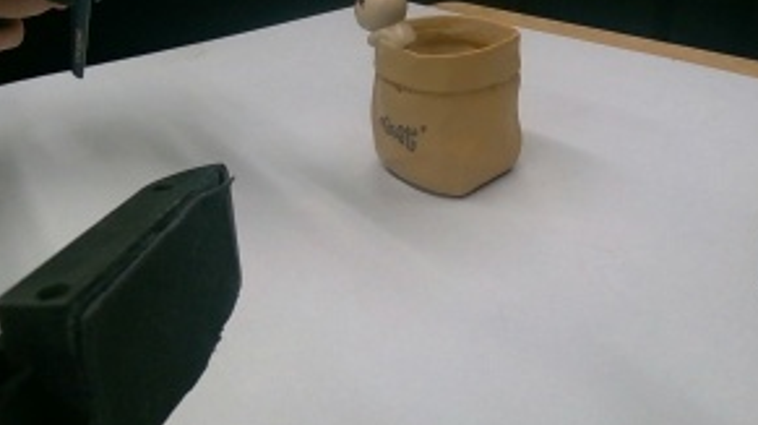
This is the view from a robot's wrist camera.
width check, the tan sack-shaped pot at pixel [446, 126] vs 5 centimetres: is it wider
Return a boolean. True
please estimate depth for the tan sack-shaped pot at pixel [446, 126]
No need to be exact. 28 centimetres.
